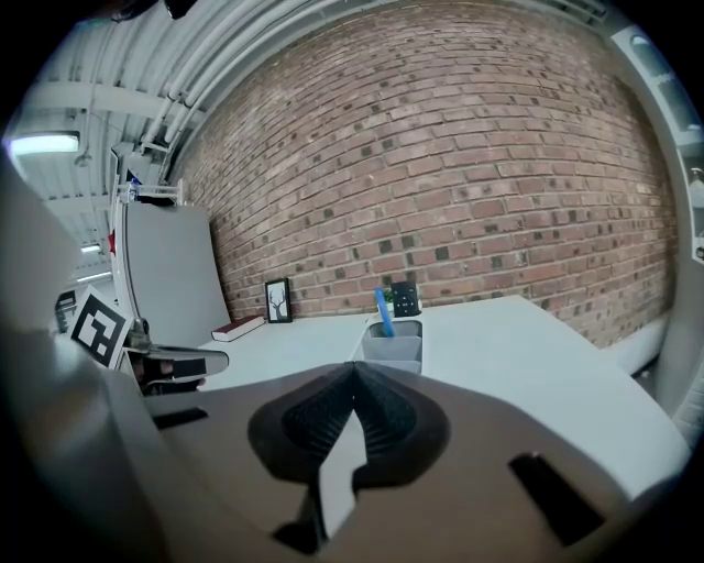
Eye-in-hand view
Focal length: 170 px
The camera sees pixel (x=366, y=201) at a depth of 22in.
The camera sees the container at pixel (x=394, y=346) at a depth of 9in.
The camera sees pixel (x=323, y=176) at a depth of 23in.
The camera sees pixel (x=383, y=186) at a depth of 21in.
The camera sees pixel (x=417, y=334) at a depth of 9in.
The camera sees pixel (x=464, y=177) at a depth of 17in.
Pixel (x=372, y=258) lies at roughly 23in from the camera.
